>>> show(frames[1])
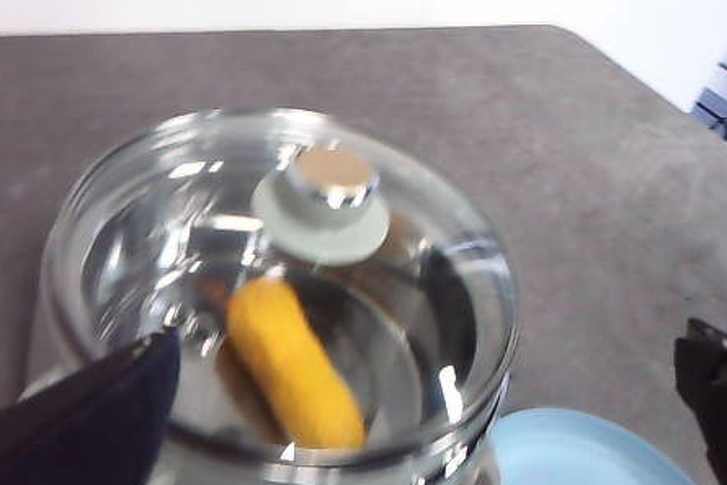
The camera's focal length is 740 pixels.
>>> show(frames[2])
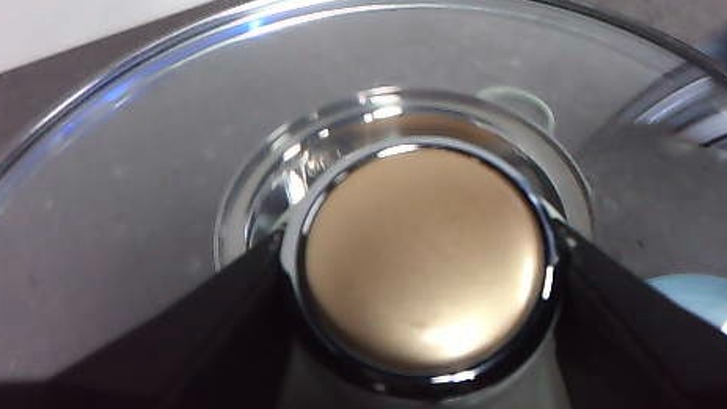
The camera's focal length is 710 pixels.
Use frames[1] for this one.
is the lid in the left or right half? left
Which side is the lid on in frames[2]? left
